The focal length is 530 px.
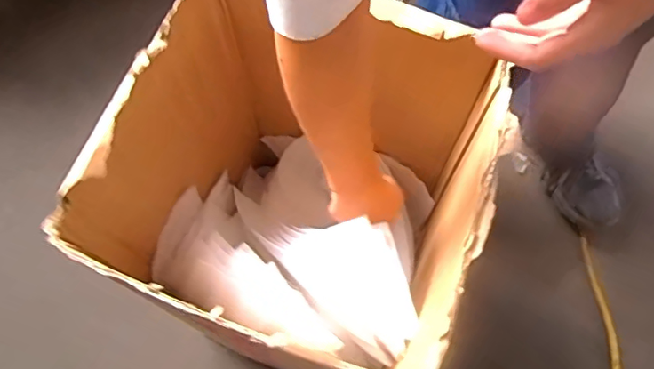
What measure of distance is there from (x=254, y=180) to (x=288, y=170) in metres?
0.102

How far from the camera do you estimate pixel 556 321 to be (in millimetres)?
937

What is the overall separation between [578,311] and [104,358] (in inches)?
34.13

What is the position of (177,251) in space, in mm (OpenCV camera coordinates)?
(-179, 79, 629)

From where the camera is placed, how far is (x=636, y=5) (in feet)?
0.962

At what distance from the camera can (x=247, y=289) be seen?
20.93 inches

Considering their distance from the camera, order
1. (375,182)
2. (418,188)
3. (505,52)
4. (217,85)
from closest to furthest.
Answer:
1. (505,52)
2. (375,182)
3. (217,85)
4. (418,188)

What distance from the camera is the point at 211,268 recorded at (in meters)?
0.522

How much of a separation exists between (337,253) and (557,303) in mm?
564

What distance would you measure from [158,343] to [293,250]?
0.552 m

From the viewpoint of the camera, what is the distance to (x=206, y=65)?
56.8cm

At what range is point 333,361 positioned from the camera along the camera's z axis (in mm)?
349

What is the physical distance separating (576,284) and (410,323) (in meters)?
0.563

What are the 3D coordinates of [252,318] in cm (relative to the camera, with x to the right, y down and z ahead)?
(-7.4, 13.2, 52.6)

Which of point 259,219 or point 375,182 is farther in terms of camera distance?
point 259,219

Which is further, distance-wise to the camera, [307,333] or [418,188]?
[418,188]

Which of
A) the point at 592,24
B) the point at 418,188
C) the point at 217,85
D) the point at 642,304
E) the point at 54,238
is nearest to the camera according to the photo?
the point at 592,24

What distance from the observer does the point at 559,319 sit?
93.7 cm

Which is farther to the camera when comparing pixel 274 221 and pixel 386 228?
pixel 274 221

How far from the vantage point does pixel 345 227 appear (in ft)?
1.759

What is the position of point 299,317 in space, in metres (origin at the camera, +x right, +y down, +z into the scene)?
(-0.028, 0.135, 0.544)

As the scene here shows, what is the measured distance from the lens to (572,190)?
931mm

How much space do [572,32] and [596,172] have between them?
0.695 m
